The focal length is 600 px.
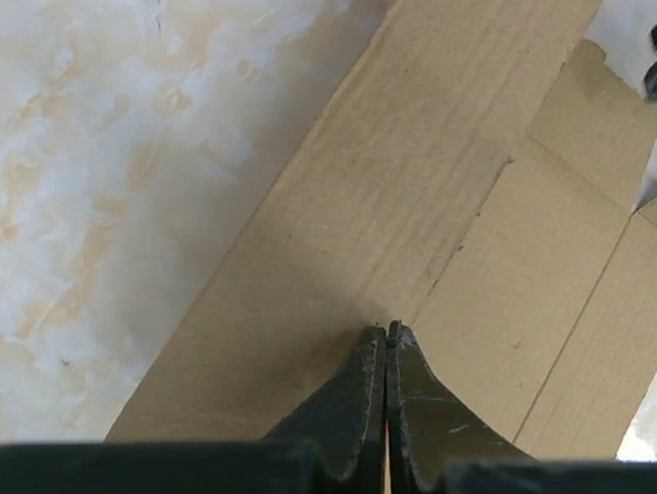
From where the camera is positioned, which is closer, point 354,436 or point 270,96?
point 354,436

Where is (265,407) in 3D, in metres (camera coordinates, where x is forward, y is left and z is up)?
(0.145, 0.015, -0.038)

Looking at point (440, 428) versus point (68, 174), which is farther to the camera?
point (68, 174)

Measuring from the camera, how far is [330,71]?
246mm

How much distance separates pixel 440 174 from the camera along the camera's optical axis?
15.5 centimetres

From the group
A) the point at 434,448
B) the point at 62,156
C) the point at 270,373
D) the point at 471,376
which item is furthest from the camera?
the point at 471,376

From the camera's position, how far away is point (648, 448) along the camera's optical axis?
0.901 ft

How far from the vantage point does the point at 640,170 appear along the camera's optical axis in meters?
0.273

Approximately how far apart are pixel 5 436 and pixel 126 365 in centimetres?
4.6

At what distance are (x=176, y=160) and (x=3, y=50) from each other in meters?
0.068

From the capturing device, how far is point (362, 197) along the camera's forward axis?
0.152 meters

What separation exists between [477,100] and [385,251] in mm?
48

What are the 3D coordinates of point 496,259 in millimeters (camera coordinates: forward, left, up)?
(257, -73, -5)

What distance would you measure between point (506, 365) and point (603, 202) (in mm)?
89

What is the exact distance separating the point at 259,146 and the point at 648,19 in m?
0.200

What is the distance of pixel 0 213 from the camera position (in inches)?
8.62

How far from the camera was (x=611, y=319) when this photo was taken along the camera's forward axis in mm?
268

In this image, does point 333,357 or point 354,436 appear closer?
point 354,436

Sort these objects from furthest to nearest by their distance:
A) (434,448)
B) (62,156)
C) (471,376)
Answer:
(471,376) → (62,156) → (434,448)

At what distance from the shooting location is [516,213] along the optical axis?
0.853 feet

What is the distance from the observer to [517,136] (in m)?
0.159

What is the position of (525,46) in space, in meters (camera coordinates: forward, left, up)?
(0.161, -0.054, 0.054)

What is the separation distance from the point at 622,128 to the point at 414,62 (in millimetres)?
161
